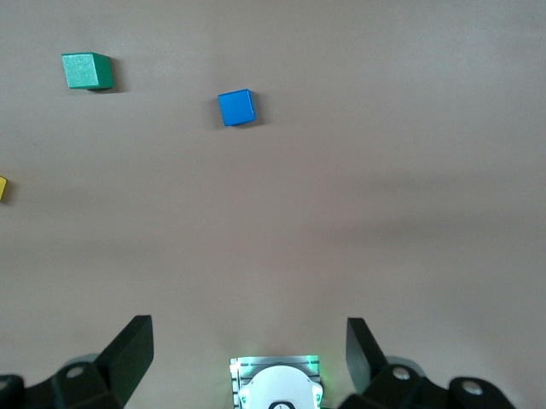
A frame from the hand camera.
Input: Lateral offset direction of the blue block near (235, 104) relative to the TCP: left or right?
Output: Left, no doubt.
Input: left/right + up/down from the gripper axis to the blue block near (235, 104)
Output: You'd move 48 millimetres left and 177 millimetres up.
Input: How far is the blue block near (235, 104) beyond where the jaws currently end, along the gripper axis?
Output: About 380 millimetres, forward only.
